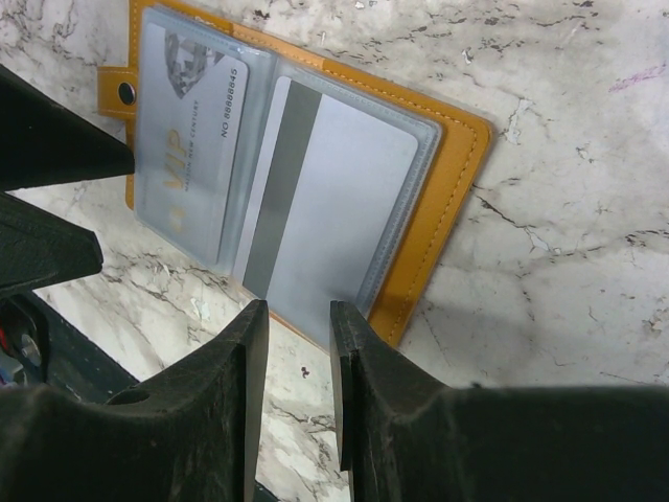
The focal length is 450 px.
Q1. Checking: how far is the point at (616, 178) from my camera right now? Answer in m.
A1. 0.115 meters

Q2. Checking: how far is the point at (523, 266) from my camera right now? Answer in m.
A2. 0.134 meters

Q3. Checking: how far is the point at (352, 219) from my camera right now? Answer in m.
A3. 0.152 meters

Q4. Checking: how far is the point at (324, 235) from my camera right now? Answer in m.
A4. 0.159 meters

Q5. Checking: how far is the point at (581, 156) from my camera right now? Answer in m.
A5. 0.118 meters

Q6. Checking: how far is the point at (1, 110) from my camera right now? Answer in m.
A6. 0.179 meters

